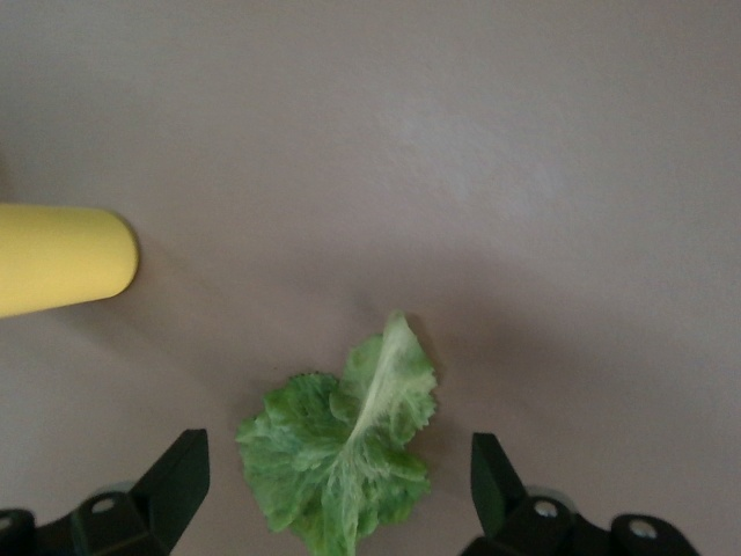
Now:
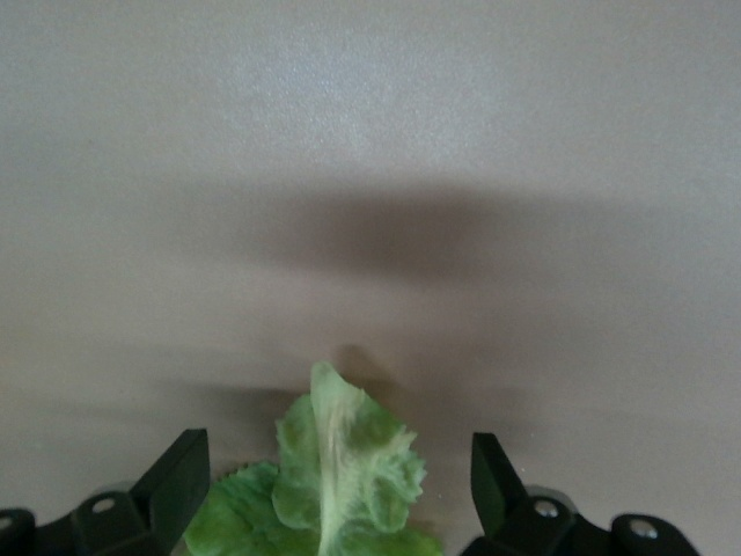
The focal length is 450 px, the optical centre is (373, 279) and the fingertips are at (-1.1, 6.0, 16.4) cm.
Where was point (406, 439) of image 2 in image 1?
[430, 381]
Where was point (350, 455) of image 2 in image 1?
[393, 376]
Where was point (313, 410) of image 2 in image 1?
[381, 341]
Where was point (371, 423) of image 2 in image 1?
[413, 360]
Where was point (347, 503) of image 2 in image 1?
[379, 411]
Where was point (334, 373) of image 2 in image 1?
[402, 318]
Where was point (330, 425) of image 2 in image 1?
[389, 352]
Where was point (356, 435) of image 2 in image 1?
[402, 364]
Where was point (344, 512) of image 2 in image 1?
[374, 417]
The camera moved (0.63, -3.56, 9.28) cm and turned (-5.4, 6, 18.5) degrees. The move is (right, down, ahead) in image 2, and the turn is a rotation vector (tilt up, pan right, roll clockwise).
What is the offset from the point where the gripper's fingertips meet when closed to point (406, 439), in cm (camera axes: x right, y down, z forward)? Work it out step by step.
Same point in image 1: (430, 381)
Lens distortion: small
Corrected for the turn = (430, 381) rotated by (5.4, -6, -18.5) degrees = (405, 322)
Shift in y = 322 − 439 = -117 px
Pixels from centre = 322 − 279 = 43 px
Depth = (focal length × move down − pixels from centre × move ahead) ÷ shift = (450 × (-3.56) − 43 × 9.28) ÷ (-117) = (-1602 − 399.04) ÷ (-117) = -2001.04 ÷ (-117) = 17.1 cm
Right of the camera = (x − centre x) × depth ÷ focal length = (406 − 373) × 17.1 ÷ 450 = 1.3 cm
Down from the camera = (y − centre y) × depth ÷ focal length = (439 − 279) × 17.1 ÷ 450 = 6.1 cm
From the fingertips = (right, down, depth) − fingertips = (1.3, 6.1, 17.1) − (-1.1, 6.0, 16.4) = (2.4, 0.1, 0.7) cm
Between the fingers? maybe
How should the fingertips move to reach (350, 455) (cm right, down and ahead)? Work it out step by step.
Same point in image 1: (393, 376)
Lens distortion: small
Corrected for the turn = (393, 376) rotated by (5.4, -6, -18.5) degrees = (369, 329)
Shift in y = 329 − 455 = -126 px
Pixels from centre = 329 − 279 = 50 px
Depth = (focal length × move down − pixels from centre × move ahead) ÷ shift = (450 × (-3.56) − 50 × 9.28) ÷ (-126) = (-1602 − 464) ÷ (-126) = -2066 ÷ (-126) = 16.4 cm
Right of the camera = (x − centre x) × depth ÷ focal length = (350 − 373) × 16.4 ÷ 450 = -0.8 cm
Down from the camera = (y − centre y) × depth ÷ focal length = (455 − 279) × 16.4 ÷ 450 = 6.4 cm
From the fingertips = (right, down, depth) − fingertips = (-0.8, 6.4, 16.4) − (-1.1, 6.0, 16.4) = (0.3, 0.4, 0.0) cm
Between the fingers? yes
